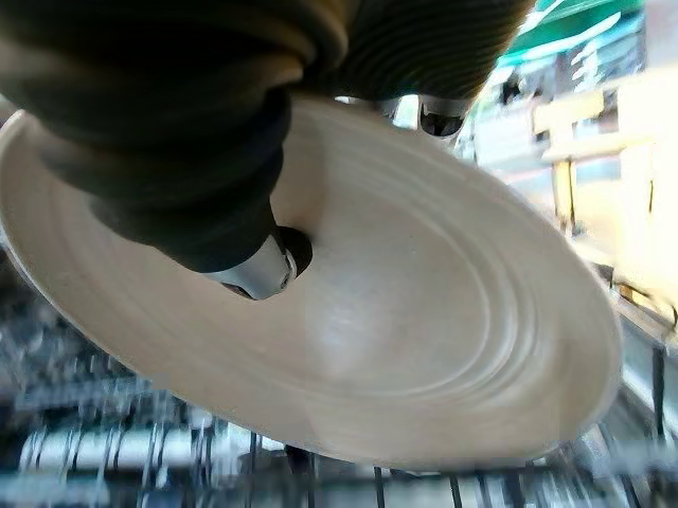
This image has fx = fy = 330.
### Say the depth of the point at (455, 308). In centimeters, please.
The camera is 11.6 centimeters from the point at (455, 308).

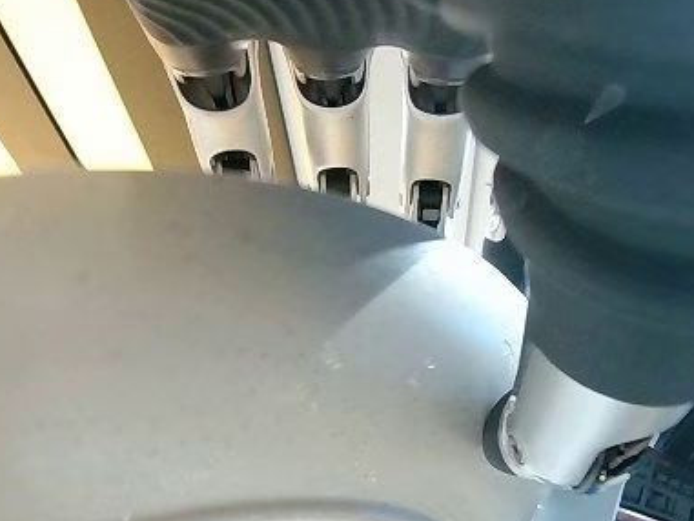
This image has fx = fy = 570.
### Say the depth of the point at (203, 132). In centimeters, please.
The camera is 13.5 centimeters from the point at (203, 132).

